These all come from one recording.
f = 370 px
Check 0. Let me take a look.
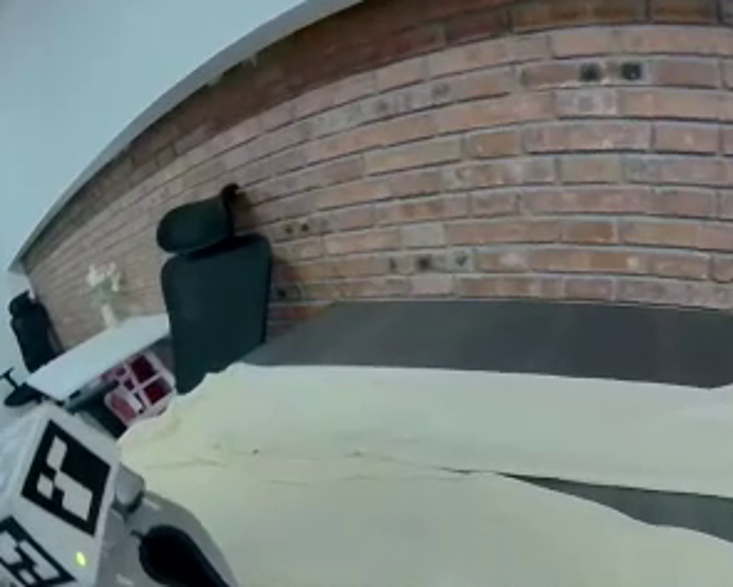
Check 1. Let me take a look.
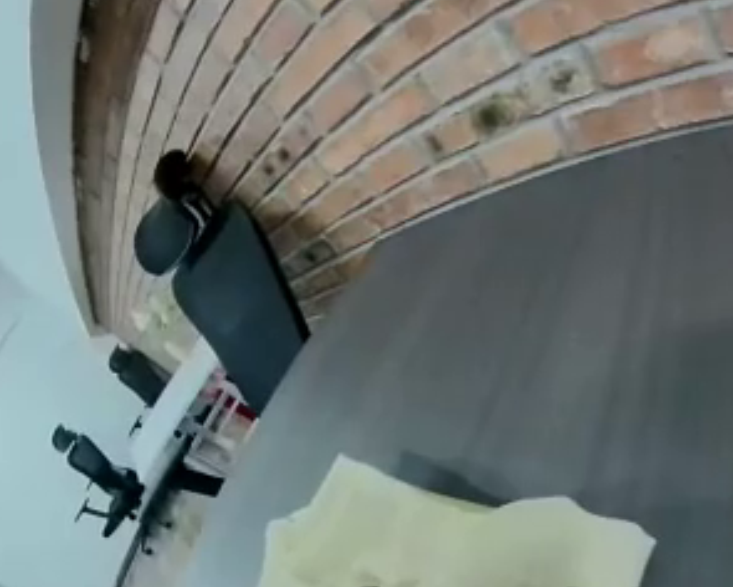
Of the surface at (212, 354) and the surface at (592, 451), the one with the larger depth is the surface at (212, 354).
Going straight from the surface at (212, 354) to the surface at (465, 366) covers 113.7 centimetres.
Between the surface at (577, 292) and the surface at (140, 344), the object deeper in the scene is the surface at (140, 344).
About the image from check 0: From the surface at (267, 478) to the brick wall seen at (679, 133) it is 83.5 centimetres.
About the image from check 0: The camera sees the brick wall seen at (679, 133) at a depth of 52.2 centimetres.
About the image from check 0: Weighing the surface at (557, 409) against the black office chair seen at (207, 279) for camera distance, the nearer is the surface at (557, 409).
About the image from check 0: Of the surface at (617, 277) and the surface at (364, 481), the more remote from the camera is the surface at (617, 277).
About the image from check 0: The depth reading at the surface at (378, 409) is 48.6 centimetres.
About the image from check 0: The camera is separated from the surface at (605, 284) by 66.7 centimetres.
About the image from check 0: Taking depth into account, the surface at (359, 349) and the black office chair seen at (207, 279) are 65.3 centimetres apart.
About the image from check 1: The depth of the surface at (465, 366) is 27.3 centimetres.
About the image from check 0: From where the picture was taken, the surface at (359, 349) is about 71.5 centimetres away.
